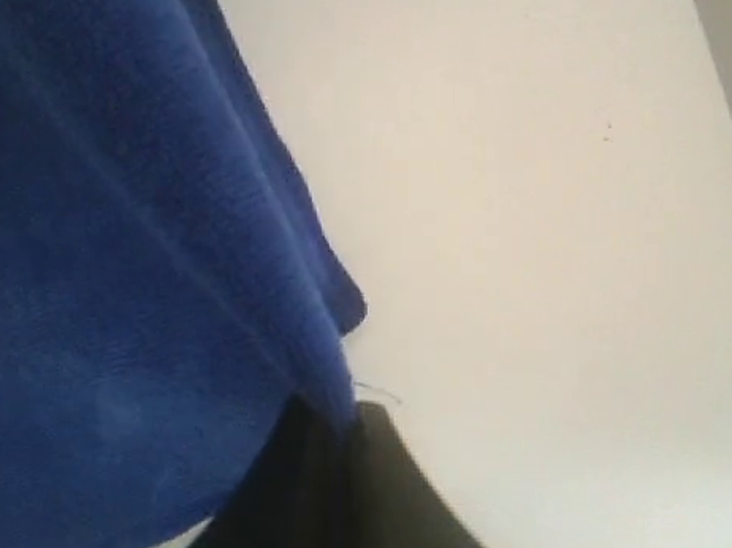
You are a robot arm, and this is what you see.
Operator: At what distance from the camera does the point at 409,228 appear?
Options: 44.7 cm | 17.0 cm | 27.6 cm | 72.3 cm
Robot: 27.6 cm
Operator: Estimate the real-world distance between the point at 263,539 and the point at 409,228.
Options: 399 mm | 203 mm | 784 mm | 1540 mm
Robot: 203 mm
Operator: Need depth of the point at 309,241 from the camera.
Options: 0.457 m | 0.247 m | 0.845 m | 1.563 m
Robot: 0.247 m
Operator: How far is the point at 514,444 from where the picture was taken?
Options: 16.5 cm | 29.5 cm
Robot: 29.5 cm
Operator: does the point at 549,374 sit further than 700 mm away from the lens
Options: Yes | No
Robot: No
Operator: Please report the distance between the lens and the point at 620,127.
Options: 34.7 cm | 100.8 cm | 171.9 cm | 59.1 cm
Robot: 34.7 cm
